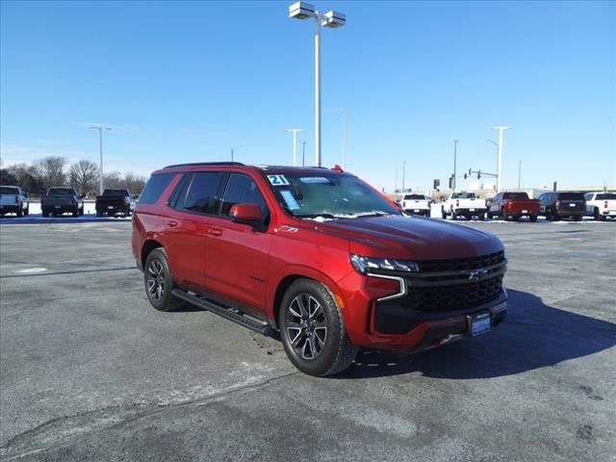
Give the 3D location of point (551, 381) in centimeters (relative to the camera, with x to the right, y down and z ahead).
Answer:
(202, 125, 397)

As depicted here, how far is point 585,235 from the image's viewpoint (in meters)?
19.0

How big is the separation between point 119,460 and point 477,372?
291cm

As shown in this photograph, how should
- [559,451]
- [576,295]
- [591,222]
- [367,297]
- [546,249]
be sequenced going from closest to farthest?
[559,451]
[367,297]
[576,295]
[546,249]
[591,222]

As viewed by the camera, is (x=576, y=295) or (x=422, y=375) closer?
(x=422, y=375)

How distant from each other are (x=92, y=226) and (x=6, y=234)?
534 cm

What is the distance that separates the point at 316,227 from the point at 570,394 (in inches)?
94.2

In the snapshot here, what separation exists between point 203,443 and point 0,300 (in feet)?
17.4

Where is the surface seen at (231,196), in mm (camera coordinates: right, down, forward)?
(-822, -367, 5137)

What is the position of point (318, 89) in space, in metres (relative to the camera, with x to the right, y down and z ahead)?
(0.37, -5.20, 17.61)

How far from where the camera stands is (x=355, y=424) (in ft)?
10.5

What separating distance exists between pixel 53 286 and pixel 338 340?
19.8ft

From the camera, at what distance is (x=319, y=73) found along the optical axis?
17.7m

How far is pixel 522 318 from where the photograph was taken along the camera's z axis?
5.94m

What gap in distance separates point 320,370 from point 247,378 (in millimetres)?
621

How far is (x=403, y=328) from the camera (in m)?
3.56

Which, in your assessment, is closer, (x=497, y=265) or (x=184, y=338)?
(x=497, y=265)

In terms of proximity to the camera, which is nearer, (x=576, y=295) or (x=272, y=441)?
(x=272, y=441)

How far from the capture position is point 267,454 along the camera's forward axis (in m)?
2.84

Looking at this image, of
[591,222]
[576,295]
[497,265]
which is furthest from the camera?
[591,222]

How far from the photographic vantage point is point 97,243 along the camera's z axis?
14977 millimetres

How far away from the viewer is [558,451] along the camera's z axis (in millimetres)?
2898

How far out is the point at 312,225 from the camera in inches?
162
